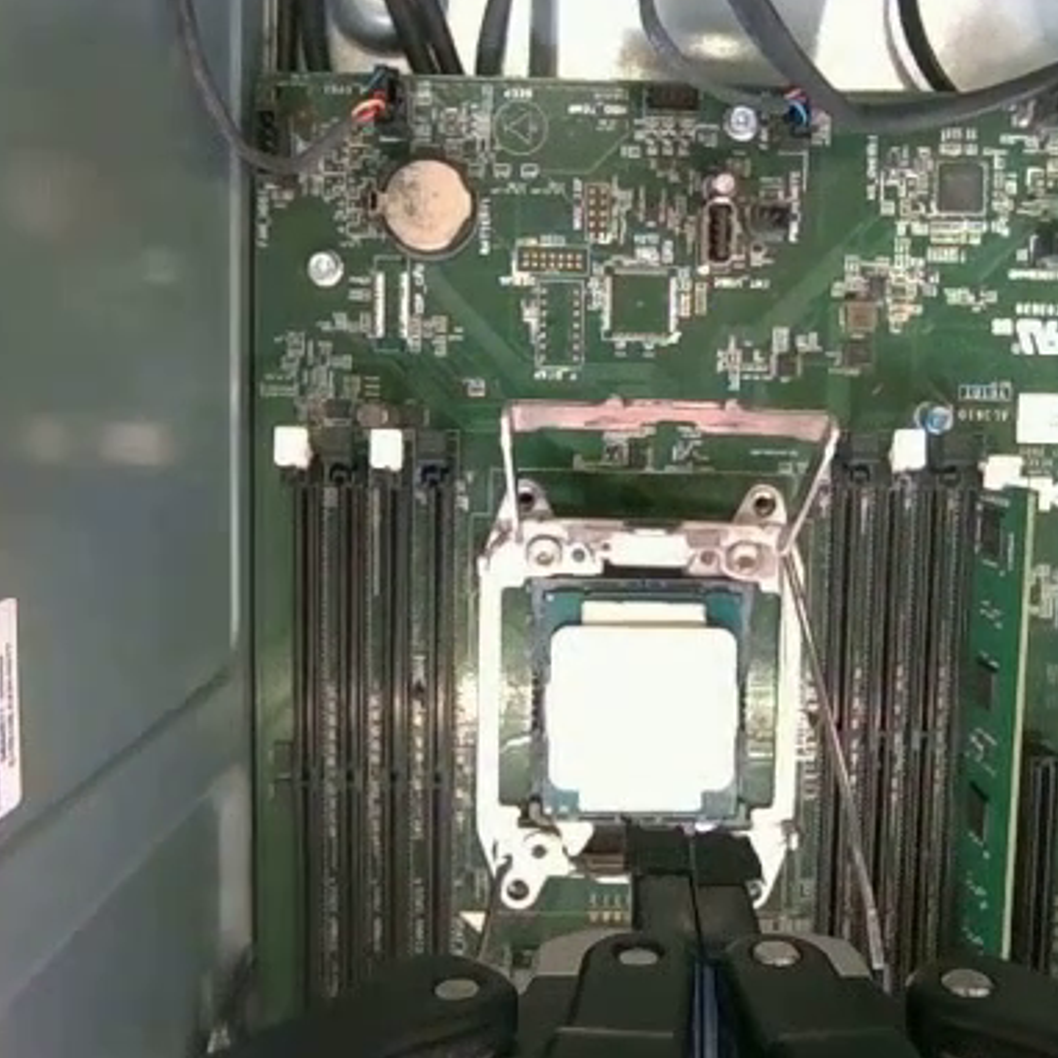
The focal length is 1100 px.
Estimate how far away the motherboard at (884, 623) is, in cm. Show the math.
Actual size ≈ 19.6 cm
Opposite edges: (868, 952), (909, 139)
Size in the image = √((909 − 868)² + (952 − 139)²) = 814 px
Distance = focal length × actual size ÷ size in the image = 1100 × 19.6 ÷ 814 = 26.5 cm
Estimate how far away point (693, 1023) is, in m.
0.11
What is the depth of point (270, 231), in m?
0.25
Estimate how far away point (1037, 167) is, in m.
0.26
